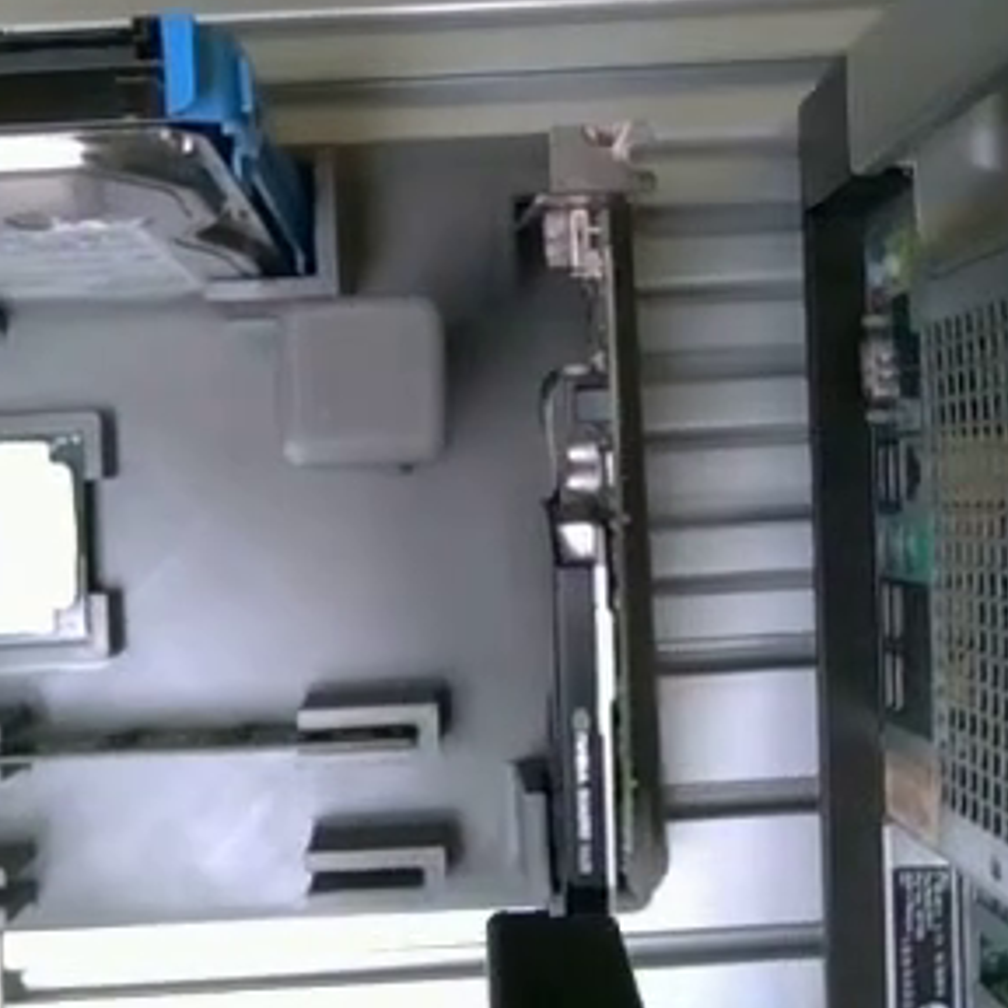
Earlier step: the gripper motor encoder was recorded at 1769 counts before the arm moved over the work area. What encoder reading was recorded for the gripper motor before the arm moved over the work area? The gripper motor encoder reading was recorded as 1769 counts.
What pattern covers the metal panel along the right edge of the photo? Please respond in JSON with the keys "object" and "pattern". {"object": "metal panel", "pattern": "grid of small holes"}
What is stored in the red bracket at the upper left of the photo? The bracket at the upper left is blue rather than red, and it is next to a shiny metallic drive-like object.
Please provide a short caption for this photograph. Computer components in grey holders
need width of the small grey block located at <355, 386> About 1.1 inches.
